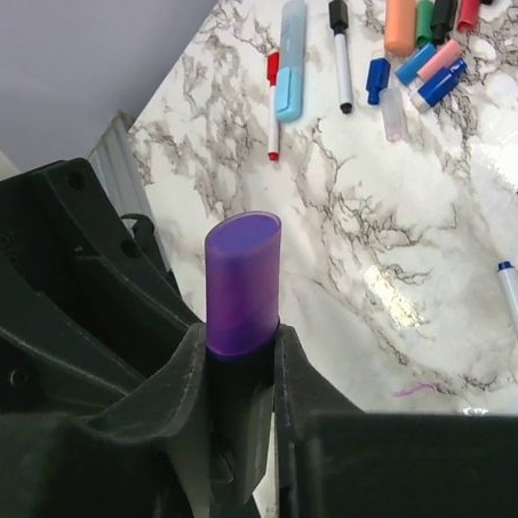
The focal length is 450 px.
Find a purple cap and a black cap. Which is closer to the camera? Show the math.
Purple cap: pixel (244, 245), depth ≈ 10.8 cm
Black cap: pixel (341, 28), depth ≈ 37.6 cm
Comparison: 10.8 < 37.6
Closer: purple cap
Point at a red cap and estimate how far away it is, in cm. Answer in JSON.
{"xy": [272, 69], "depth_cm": 41.8}
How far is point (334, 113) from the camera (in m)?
0.38
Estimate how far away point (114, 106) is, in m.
0.62
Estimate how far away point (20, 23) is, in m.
0.49
